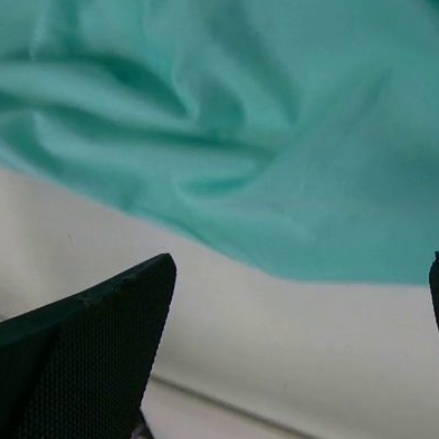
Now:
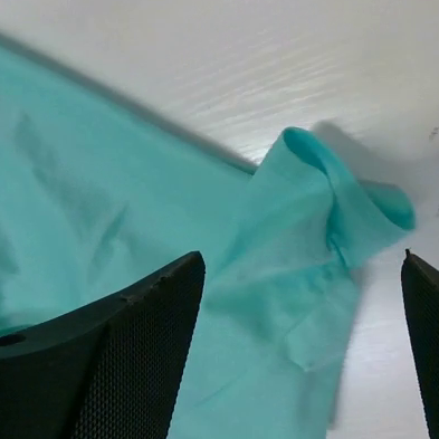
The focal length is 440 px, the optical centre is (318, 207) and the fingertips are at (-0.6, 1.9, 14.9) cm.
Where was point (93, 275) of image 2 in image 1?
[156, 6]
